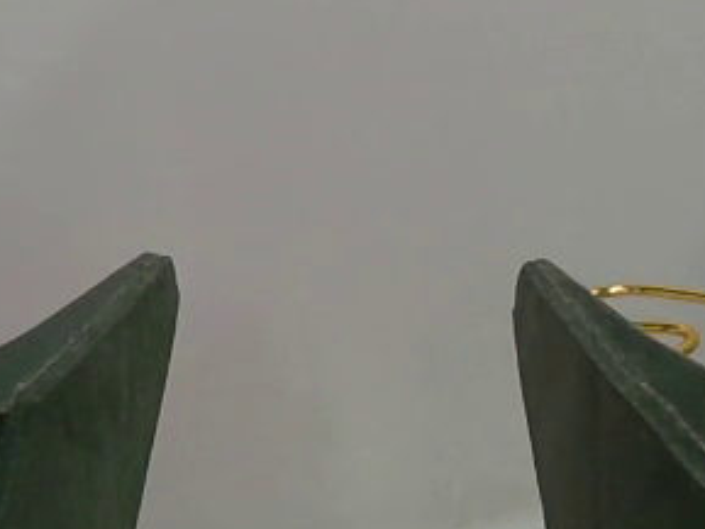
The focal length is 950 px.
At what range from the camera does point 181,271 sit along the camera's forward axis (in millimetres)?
546

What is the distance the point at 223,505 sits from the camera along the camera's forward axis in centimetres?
61.8

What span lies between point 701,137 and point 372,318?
224 millimetres

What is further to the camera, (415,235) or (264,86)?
(415,235)

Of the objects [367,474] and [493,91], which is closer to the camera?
[493,91]

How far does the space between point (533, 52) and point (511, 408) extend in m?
0.232

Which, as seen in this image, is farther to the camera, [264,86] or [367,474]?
[367,474]

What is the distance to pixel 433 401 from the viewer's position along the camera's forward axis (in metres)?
0.608

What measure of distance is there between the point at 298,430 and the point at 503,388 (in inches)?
5.19

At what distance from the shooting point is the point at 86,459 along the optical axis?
0.108m

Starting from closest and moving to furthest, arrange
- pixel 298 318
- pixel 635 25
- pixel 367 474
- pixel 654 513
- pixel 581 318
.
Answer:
pixel 654 513 → pixel 581 318 → pixel 635 25 → pixel 298 318 → pixel 367 474

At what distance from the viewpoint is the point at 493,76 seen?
524mm

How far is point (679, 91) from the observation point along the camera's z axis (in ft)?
1.785

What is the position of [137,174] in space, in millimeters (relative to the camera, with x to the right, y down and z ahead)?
(-117, -50, 517)

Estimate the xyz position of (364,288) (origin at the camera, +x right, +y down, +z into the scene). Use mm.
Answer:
(7, 13, 568)

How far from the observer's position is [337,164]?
0.532m

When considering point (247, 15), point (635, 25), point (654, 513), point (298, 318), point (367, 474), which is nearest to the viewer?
point (654, 513)

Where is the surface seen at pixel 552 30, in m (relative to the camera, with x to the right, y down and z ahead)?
(0.111, -0.130, 0.517)

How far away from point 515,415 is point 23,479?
55.7 centimetres

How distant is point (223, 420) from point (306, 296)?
96 mm

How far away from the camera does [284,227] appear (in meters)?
0.543

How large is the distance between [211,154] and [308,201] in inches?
2.41

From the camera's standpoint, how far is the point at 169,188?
1.717 feet
